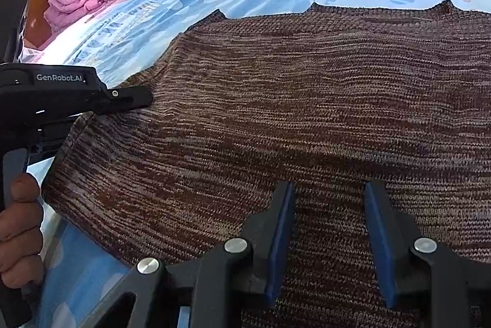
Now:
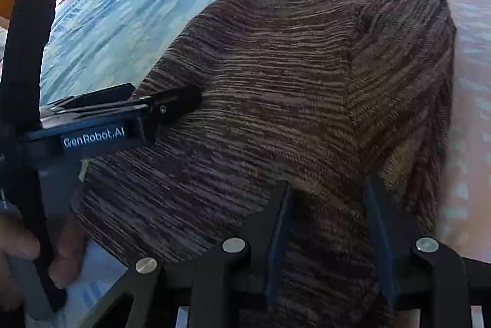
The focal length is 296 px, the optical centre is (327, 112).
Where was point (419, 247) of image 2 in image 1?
on the gripper
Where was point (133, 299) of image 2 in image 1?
on the gripper
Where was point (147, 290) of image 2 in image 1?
on the gripper
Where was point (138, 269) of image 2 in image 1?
on the gripper
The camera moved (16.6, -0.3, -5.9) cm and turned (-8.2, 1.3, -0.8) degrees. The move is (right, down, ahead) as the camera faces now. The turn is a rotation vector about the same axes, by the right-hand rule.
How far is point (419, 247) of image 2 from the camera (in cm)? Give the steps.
Same point in image 1: it moves with the camera, so can't triangulate
Depth ≈ 7.3 cm
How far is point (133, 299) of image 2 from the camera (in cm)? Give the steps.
Same point in image 1: it moves with the camera, so can't triangulate
Depth ≈ 5.2 cm
